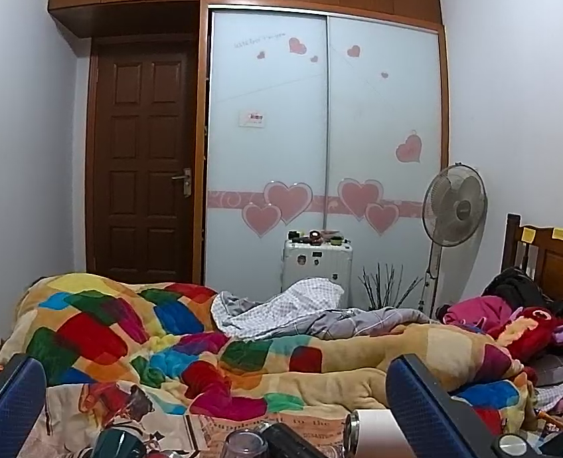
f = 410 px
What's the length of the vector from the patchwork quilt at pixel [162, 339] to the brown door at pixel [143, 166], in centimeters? 205 cm
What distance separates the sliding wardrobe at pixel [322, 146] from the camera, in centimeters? 240 cm
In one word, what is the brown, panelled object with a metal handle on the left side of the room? Door
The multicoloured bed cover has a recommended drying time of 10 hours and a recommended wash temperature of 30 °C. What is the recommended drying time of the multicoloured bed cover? The recommended drying time of the multicoloured bed cover is 10 hours.
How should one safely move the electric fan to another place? Switch it off and unplug it first, then carry it upright by its pole without touching the blades.
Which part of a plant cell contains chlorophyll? Chlorophyll is contained in the chloroplasts of a plant cell.
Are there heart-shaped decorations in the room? Yes, there are heart-shaped decorations in the room.
